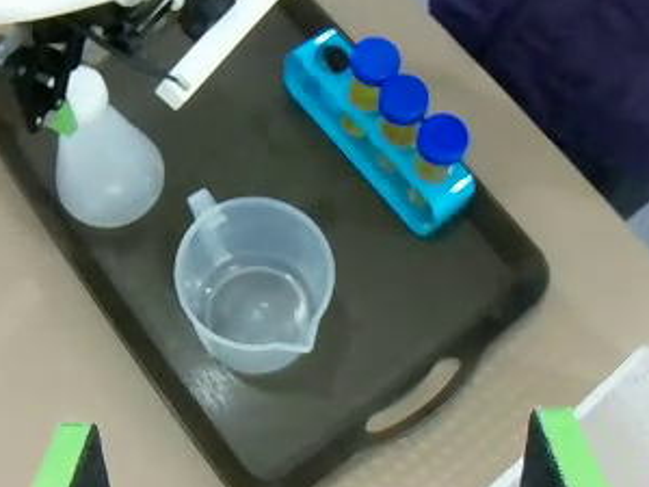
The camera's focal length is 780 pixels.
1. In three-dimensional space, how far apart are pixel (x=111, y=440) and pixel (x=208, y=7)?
33.3 cm
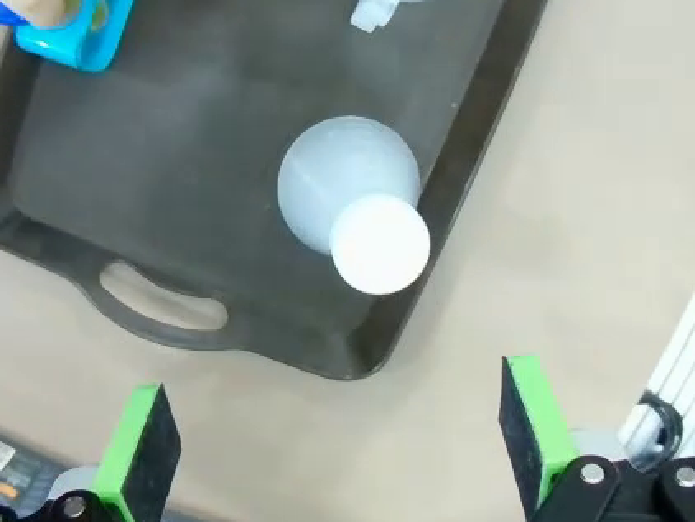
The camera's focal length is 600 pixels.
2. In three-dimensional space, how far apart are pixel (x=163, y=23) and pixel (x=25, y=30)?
8.6 cm
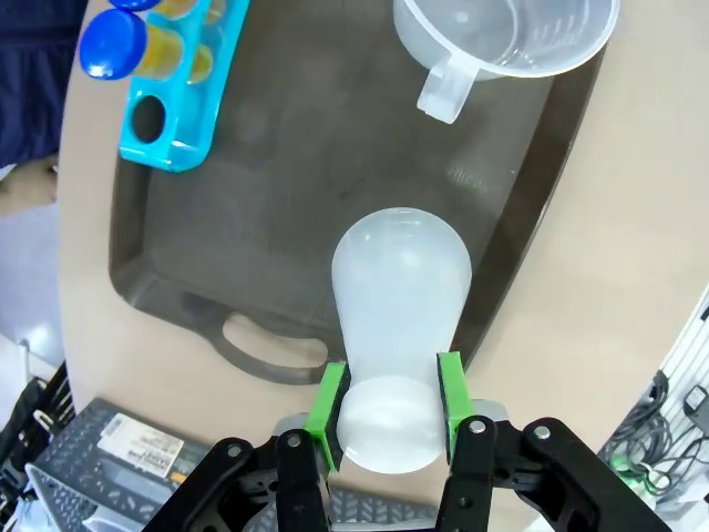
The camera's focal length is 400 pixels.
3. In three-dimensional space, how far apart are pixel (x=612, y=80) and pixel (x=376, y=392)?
26.8 cm
